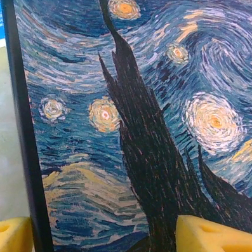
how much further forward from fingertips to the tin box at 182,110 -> 35mm.
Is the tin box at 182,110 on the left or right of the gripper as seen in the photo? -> For the tin box at 182,110, it's right.
